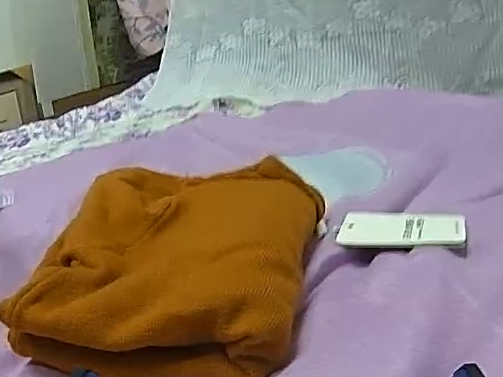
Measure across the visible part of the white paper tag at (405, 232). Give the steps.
Physical size ≈ 8.6 cm
Opposite edges: (335, 231), (467, 233)
Size in the image = √((467 - 335)² + (233 - 231)²) = 132 px
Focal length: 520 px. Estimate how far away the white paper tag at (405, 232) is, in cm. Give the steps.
Depth = focal length · physical size / size in the image = 520 · 8.6 / 132 = 33.9 cm
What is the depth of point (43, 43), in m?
1.435
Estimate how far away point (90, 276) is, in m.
0.250
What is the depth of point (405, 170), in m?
0.458
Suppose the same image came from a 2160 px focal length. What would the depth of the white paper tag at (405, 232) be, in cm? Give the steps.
Depth = focal length · physical size / size in the image = 2160 · 8.6 / 132 = 140.7 cm
